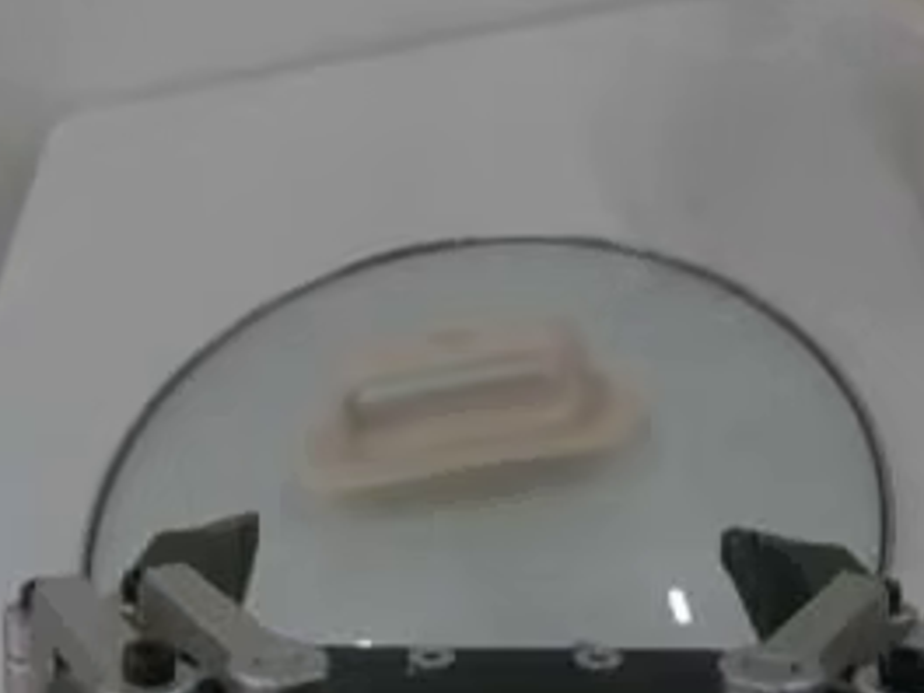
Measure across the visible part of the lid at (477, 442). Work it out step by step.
Actual span ≈ 28.2 cm
Edge pixels: (127, 442), (876, 442)
Span in the image = 876 − 127 = 749 px
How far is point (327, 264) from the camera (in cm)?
53.5
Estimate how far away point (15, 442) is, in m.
0.473
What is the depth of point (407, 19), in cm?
68.9
